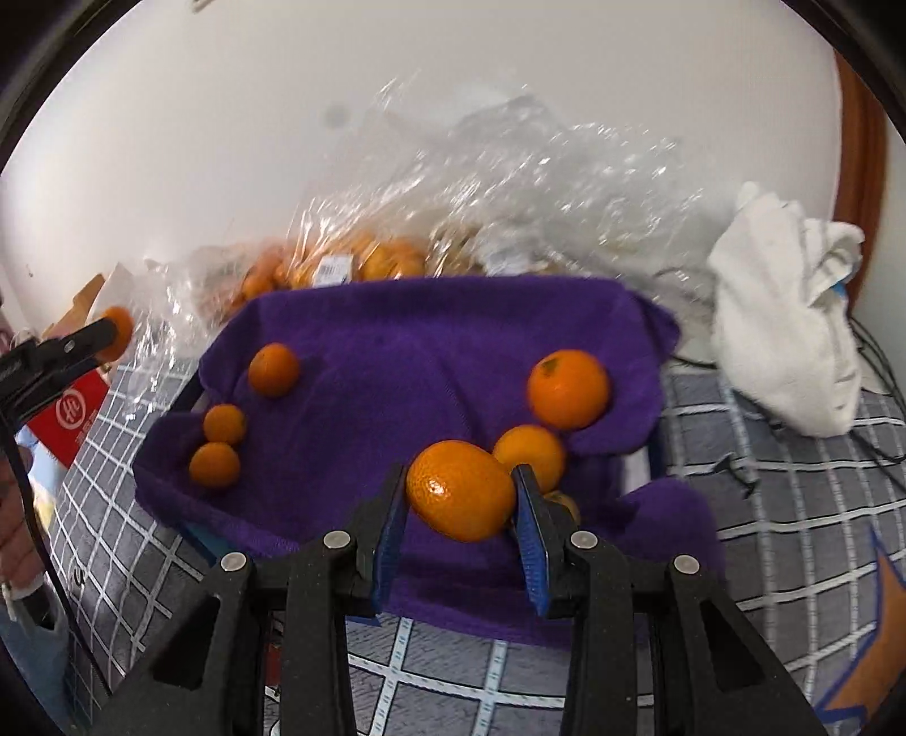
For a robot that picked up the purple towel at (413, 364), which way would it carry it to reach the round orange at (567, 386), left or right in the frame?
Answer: right
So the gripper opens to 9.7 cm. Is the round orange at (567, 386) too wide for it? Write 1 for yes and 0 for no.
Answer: 0
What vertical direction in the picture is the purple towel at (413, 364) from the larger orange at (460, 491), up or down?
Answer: up
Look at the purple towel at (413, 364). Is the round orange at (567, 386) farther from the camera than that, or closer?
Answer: closer
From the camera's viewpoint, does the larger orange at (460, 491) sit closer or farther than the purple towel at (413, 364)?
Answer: closer
